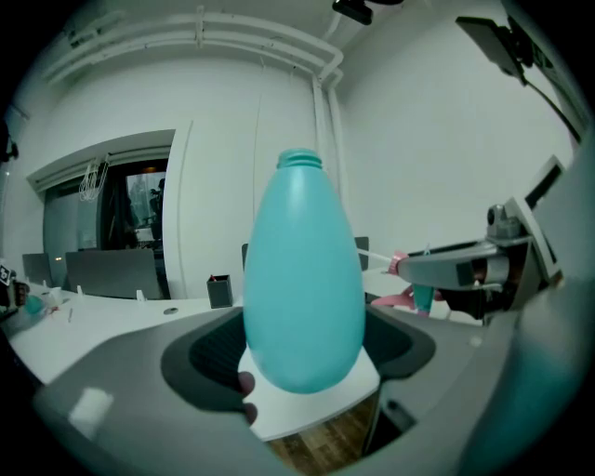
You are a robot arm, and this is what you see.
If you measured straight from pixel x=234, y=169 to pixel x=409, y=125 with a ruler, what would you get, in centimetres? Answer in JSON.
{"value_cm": 121.5}

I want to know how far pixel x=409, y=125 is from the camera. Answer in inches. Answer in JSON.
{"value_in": 25.6}

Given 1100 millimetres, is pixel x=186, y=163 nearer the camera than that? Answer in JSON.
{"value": true}

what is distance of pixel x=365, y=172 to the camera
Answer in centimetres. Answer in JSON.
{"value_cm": 98.5}

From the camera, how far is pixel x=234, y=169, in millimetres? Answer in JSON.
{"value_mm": 802}

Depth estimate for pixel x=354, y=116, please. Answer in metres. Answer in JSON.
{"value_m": 0.998}

